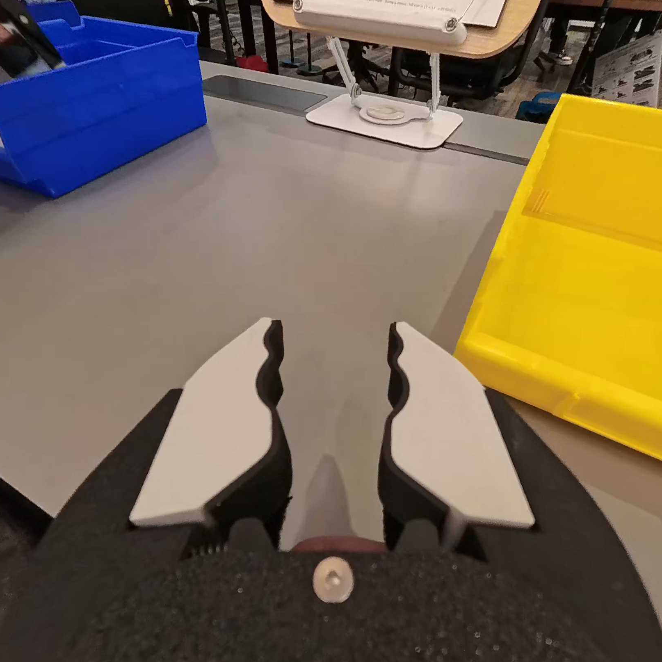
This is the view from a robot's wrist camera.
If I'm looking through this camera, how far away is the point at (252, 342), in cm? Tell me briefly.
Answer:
The point at (252, 342) sits 11.0 centimeters from the camera.
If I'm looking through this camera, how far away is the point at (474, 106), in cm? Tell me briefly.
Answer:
The point at (474, 106) sits 249.1 centimeters from the camera.
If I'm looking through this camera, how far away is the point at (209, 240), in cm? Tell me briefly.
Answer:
The point at (209, 240) sits 33.6 centimeters from the camera.
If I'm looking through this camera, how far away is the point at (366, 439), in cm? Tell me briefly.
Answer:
The point at (366, 439) sits 20.0 centimeters from the camera.
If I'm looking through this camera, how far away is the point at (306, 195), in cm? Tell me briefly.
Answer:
The point at (306, 195) sits 39.8 centimeters from the camera.
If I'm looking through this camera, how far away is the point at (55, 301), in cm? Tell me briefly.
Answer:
The point at (55, 301) sits 27.7 centimeters from the camera.
